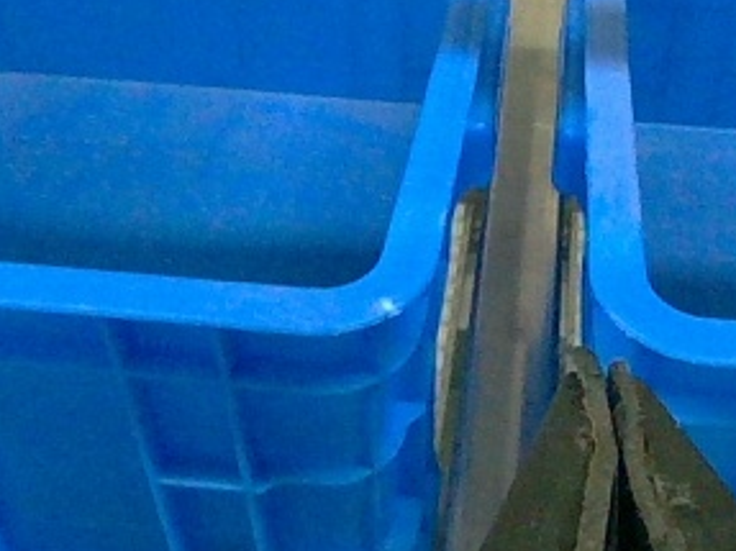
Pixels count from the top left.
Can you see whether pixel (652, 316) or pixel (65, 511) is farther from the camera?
Of pixel (652, 316) and pixel (65, 511), the more distant from the viewpoint is pixel (65, 511).
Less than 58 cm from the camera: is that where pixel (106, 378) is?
Yes
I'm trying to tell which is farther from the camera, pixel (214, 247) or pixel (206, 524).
In terms of distance to the camera, between pixel (214, 247) and pixel (206, 524) the larger belongs to pixel (214, 247).
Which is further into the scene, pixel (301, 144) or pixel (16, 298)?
From the camera's viewpoint, the farther of pixel (301, 144) and pixel (16, 298) is pixel (301, 144).
